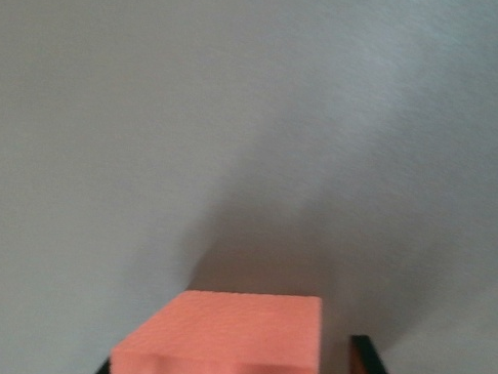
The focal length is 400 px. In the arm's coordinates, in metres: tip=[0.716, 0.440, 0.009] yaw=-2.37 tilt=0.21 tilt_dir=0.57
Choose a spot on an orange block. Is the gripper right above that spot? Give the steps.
Orange block: at (221, 370)
Spot straight below the gripper: (246, 346)
Gap right in the picture ≈ 0.009 m, ignoring height (the point only appears left of the landing spot because of the viewpoint)
Gap up in the picture ≈ 0.019 m, ignoring height (the point only appears below the landing spot because of the viewpoint)
Picture right, in the arm's axes = (cos(yaw), sin(yaw)) = (cos(-2.37), sin(-2.37)) = (-0.717, -0.697)
Picture up, in the arm's axes = (-sin(yaw), cos(yaw)) = (0.697, -0.717)
Move = gap right × picture right + gap up × picture up = 0.009 × (-0.717, -0.697) + 0.019 × (0.697, -0.717) = (0.007, -0.020) m
Goal = tip + move = (0.716, 0.440) + (0.007, -0.020) = (0.723, 0.420) m
Length of the move = √(0.007² + (-0.020)²) = 0.021 m
Lined up (within 0.02 m)? 0.021 ≥ 0.02, so no
